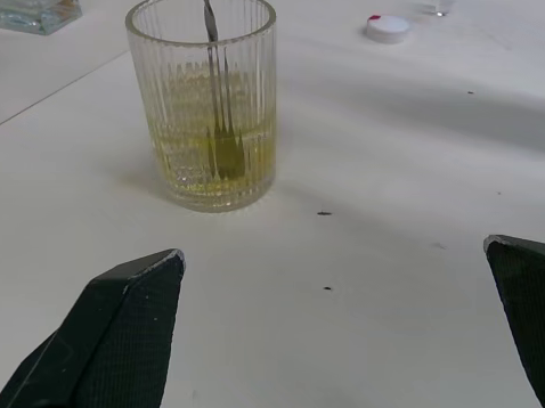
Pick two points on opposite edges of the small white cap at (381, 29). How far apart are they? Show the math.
True span ≈ 3.8 cm
Edge pixels: (365, 29), (408, 29)
Apparent span = 408 - 365 = 43 px
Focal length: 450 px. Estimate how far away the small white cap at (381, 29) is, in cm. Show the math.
Distance from the camera = focal length * true span / apparent span = 450 * 3.8 / 43 = 39.8 cm
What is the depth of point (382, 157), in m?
0.279
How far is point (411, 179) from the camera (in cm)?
26.5
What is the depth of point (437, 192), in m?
0.256
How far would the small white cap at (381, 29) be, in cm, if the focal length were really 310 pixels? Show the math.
Distance from the camera = focal length * true span / apparent span = 310 * 3.8 / 43 = 27.4 cm
